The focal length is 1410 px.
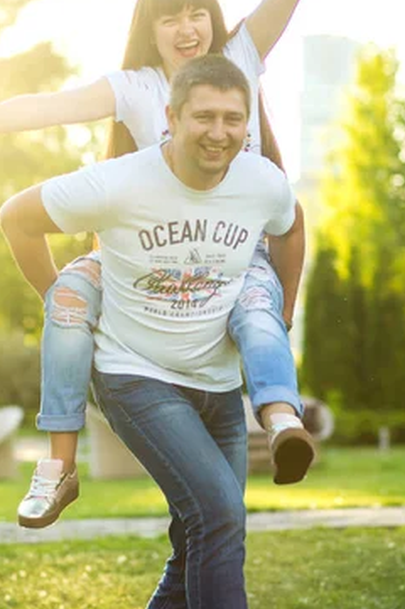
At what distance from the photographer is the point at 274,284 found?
419 cm

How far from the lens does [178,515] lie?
4.17 metres

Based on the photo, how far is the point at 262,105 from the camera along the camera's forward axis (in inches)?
181

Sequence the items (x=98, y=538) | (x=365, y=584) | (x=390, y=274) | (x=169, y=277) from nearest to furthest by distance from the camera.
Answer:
(x=169, y=277) < (x=365, y=584) < (x=98, y=538) < (x=390, y=274)

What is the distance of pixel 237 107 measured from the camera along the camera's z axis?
3.86m

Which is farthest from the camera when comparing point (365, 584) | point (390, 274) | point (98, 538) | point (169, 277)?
point (390, 274)

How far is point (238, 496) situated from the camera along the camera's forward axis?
399 centimetres

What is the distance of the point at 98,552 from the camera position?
9169 millimetres

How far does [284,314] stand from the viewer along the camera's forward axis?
4.30m

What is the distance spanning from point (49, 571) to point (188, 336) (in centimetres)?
464

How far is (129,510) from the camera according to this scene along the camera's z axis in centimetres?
1249

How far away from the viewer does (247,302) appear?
4.02m

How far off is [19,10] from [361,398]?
1138cm

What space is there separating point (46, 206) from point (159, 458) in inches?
31.0

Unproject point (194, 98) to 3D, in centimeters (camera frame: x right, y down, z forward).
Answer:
(-2, -56, 384)

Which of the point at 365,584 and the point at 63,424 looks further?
the point at 365,584

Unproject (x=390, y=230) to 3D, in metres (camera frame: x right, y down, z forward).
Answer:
(5.13, -2.03, 38.56)

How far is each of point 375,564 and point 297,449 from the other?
4.87 metres

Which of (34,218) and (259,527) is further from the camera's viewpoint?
(259,527)

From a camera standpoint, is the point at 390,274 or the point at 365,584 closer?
the point at 365,584

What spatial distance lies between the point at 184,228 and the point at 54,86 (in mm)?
27043

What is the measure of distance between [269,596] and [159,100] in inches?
144

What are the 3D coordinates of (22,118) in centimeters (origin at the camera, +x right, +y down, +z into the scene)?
(-58, -60, 454)
